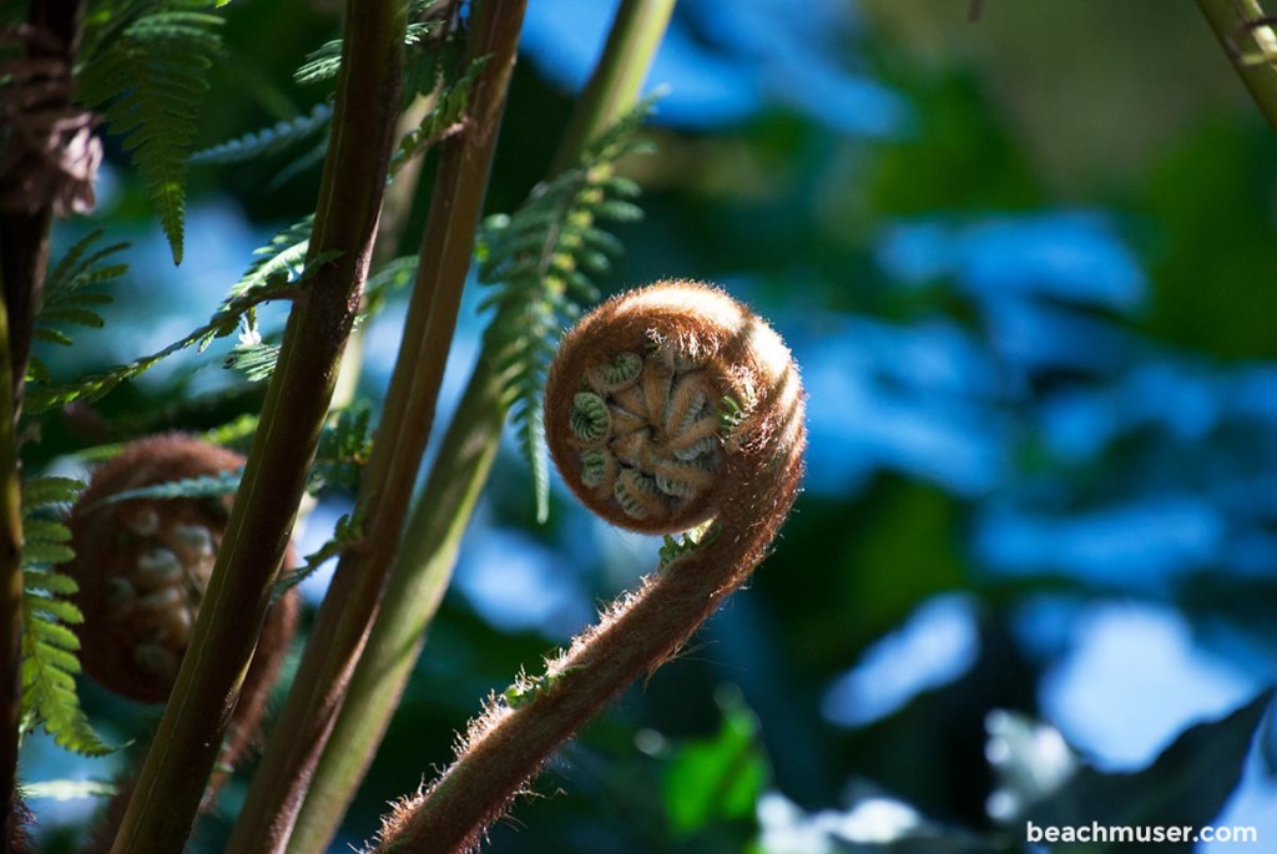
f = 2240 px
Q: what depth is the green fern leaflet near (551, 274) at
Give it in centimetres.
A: 63.0
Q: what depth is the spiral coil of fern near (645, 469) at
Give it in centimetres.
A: 52.4
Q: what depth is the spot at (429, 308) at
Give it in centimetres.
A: 54.5
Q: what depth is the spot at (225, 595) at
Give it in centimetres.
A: 46.9
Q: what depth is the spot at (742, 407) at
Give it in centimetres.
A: 51.1
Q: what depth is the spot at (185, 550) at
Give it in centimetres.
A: 61.3
